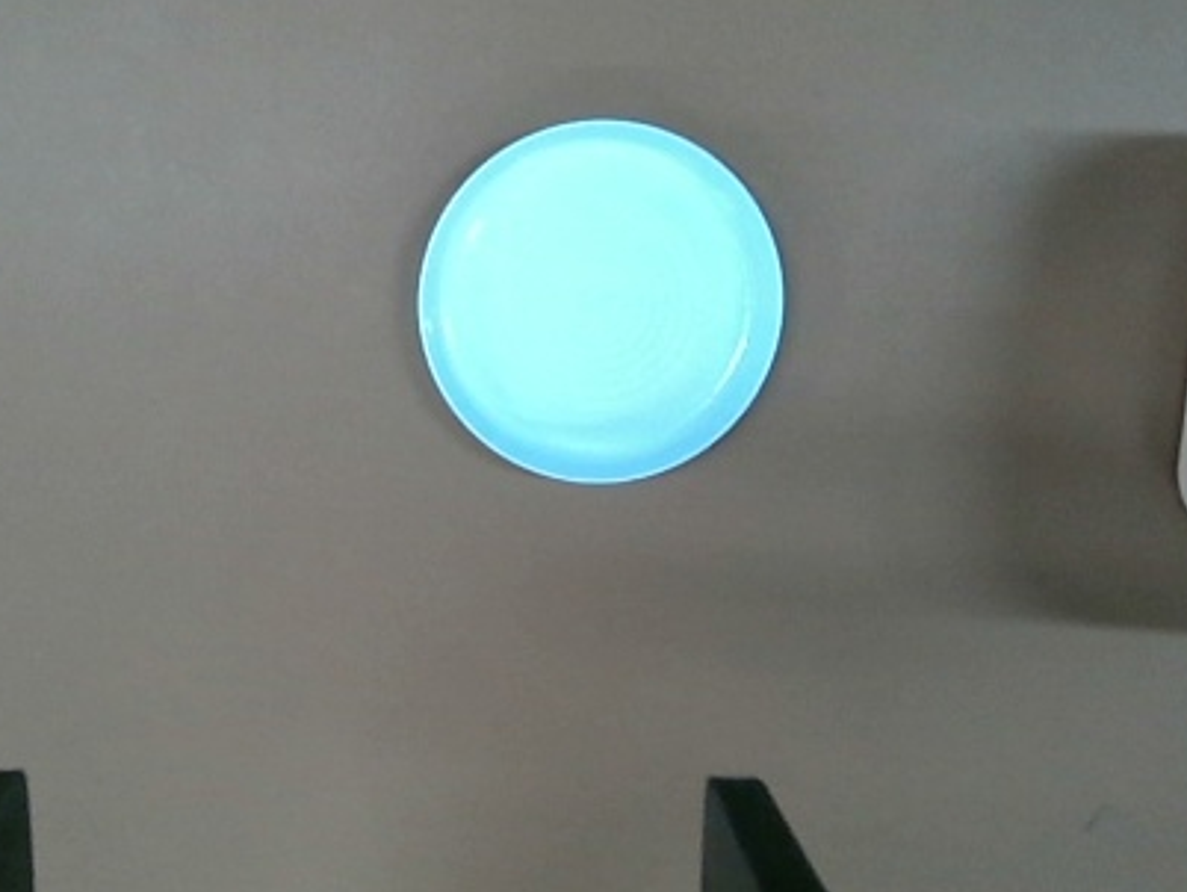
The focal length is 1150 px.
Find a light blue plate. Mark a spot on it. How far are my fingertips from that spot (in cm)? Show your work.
Where the fingertips would meet: pixel (365, 841), depth ~ 16.4 cm
Light blue plate: pixel (600, 270), depth ~ 59.7 cm
Ahead = object depth - fingertip depth = 59.7 - 16.4 = 43.3 cm
Right of the fingertips ~ 9.5 cm
Down from the fingertips ~ -13.4 cm
Distance = sqrt(ahead**2 + right**2 + down**2) = sqrt(43.3**2 + 9.5**2 + (-13.4)**2) = 46.3 cm
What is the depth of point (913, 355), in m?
0.603
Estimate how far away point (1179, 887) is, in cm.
63.0
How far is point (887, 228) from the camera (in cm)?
59.5
